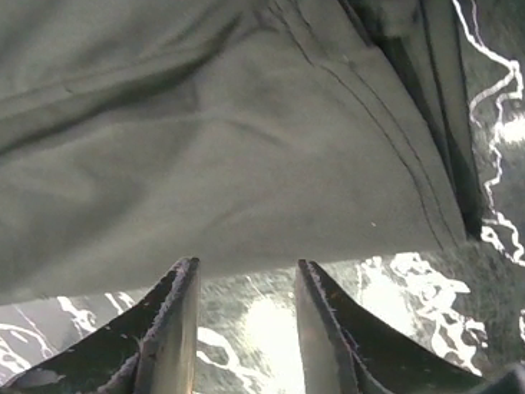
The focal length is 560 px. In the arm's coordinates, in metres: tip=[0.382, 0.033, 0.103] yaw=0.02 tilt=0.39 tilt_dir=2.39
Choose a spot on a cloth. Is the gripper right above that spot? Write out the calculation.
Cloth: pixel (72, 75)
Where the gripper would land: (310, 123)
Offset right in the picture ≈ -0.105 m
Offset up in the picture ≈ 0.007 m
Picture right, in the arm's axes = (cos(yaw), sin(yaw)) = (cos(0.02), sin(0.02)) = (1.000, 0.020)
Picture up, in the arm's axes = (-sin(yaw), cos(yaw)) = (-0.020, 1.000)
Move = offset right × picture right + offset up × picture up = -0.105 × (1.000, 0.020) + 0.007 × (-0.020, 1.000) = (-0.105, 0.005) m
Target = tip + move = (0.382, 0.033) + (-0.105, 0.005) = (0.277, 0.038) m
Length of the move = √((-0.105)² + 0.005²) = 0.105 m
Lined up (within 0.02 m)? 0.105 ≥ 0.02, so no
